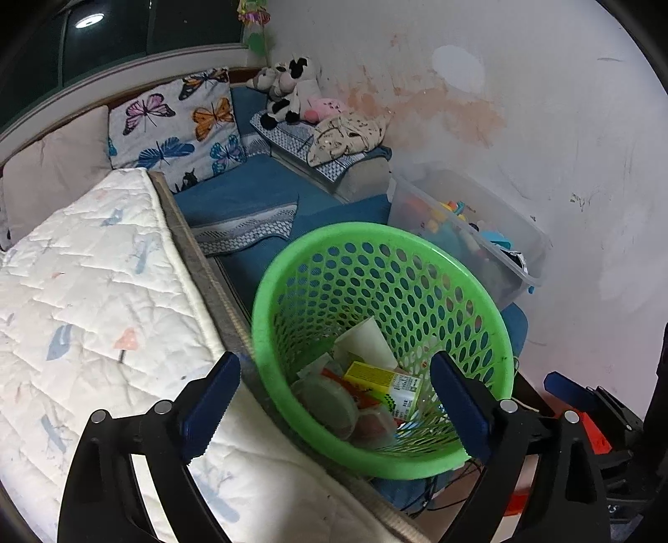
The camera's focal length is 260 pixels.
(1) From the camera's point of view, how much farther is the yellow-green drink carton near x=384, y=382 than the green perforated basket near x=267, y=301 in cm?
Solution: Approx. 9.8 centimetres
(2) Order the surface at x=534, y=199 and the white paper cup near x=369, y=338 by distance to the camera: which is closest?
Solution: The white paper cup near x=369, y=338
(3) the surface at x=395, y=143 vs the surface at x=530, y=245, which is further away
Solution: The surface at x=395, y=143
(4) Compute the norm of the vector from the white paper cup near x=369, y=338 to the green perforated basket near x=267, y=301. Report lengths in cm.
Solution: Approx. 19.7 centimetres
